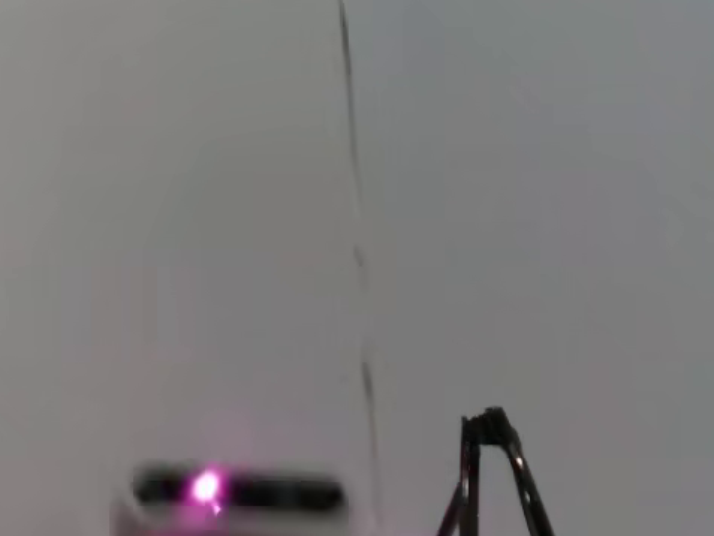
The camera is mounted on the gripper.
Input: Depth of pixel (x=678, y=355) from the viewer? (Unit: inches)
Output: About 28.4 inches
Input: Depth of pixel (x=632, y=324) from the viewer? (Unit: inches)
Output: About 28.5 inches
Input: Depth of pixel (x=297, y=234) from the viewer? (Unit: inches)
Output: About 28.3 inches
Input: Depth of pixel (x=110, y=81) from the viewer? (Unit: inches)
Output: About 28.8 inches
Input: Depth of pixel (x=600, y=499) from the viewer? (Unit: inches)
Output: About 27.6 inches
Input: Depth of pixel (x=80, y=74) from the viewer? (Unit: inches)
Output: About 28.8 inches
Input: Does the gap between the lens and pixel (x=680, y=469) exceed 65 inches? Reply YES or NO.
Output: NO
